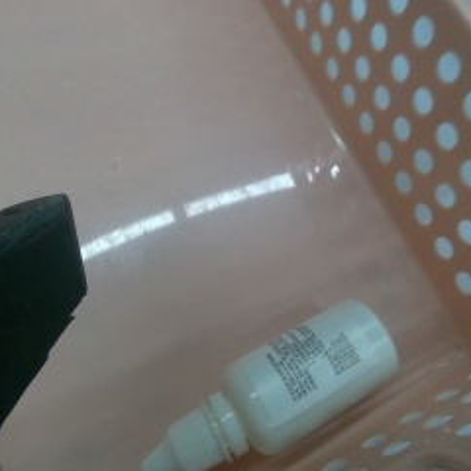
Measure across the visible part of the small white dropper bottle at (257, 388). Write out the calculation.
True size ≈ 2.9 cm
Opposite edges: (237, 359), (294, 442)
Size in the image = √((294 − 237)² + (442 − 359)²) = 101 px
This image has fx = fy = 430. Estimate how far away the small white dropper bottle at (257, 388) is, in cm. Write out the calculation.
Distance = focal length × true size / size in the image = 430 × 2.9 / 101 = 12.3 cm
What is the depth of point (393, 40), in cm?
14.7
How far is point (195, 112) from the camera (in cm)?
19.0
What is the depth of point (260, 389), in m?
0.125
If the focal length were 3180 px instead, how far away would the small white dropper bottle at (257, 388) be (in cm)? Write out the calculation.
Distance = focal length × true size / size in the image = 3180 × 2.9 / 101 = 91.3 cm
